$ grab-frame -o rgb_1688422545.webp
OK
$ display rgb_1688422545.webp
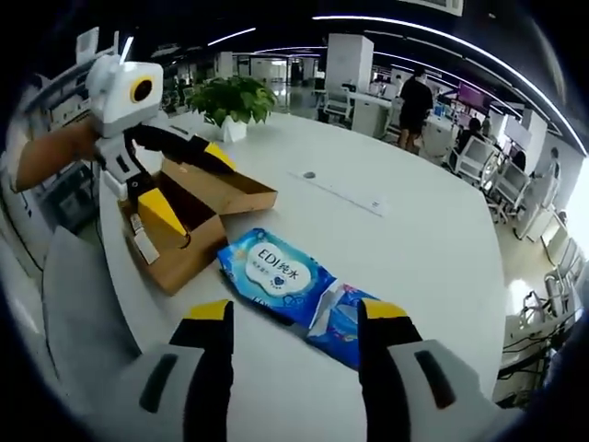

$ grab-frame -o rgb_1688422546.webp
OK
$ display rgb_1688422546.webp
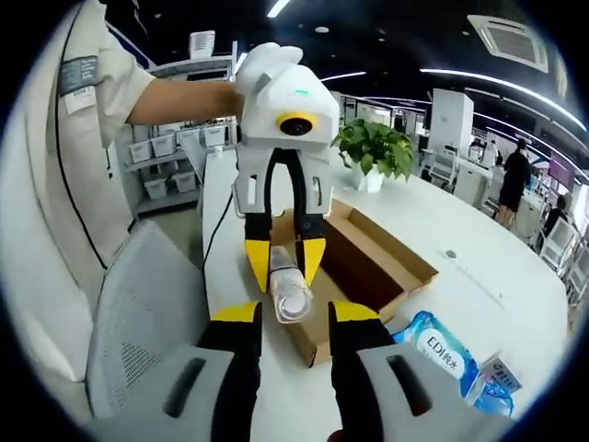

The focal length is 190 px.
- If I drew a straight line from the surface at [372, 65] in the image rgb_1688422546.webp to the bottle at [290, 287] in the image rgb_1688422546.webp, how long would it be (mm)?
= 5346
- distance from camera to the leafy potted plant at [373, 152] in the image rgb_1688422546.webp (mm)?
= 641
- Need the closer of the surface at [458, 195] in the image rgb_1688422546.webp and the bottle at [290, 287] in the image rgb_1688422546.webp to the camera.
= bottle at [290, 287] in the image rgb_1688422546.webp
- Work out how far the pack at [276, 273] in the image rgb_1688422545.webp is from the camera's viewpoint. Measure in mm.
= 288
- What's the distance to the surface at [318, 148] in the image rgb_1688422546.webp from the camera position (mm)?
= 162
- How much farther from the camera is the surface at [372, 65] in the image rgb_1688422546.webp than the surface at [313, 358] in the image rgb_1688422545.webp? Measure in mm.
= 3172
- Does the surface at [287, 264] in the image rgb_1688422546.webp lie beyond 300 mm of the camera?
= No.
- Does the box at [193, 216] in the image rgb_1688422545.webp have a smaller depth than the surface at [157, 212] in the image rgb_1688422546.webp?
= Yes.
